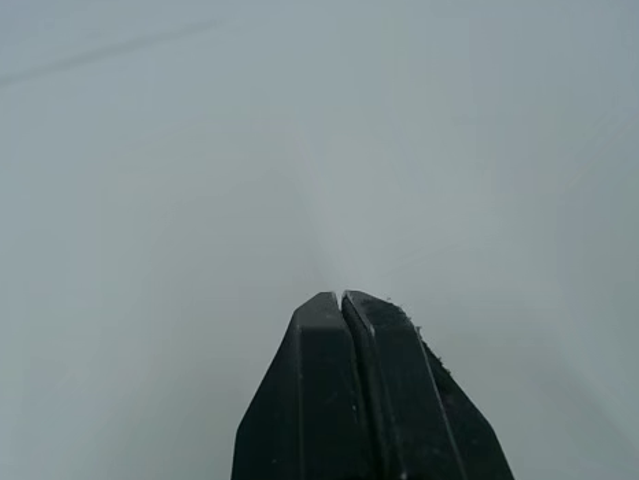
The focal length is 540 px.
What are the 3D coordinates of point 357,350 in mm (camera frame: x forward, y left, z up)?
(73, -5, -15)

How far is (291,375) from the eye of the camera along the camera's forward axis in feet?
0.220

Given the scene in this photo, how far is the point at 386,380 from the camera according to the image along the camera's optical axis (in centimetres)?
6.5

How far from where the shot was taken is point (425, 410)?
62 millimetres

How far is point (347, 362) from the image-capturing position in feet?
0.224

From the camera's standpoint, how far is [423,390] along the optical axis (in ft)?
0.211

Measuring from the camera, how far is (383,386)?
0.211 ft

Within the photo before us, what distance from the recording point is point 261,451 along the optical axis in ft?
0.198

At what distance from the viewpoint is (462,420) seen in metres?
0.063

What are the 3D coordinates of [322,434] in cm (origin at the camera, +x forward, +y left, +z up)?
(5.9, 0.0, -2.2)

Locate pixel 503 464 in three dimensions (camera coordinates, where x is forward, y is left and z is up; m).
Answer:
(0.060, -0.020, -0.025)

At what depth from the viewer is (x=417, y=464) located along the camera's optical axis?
0.185ft
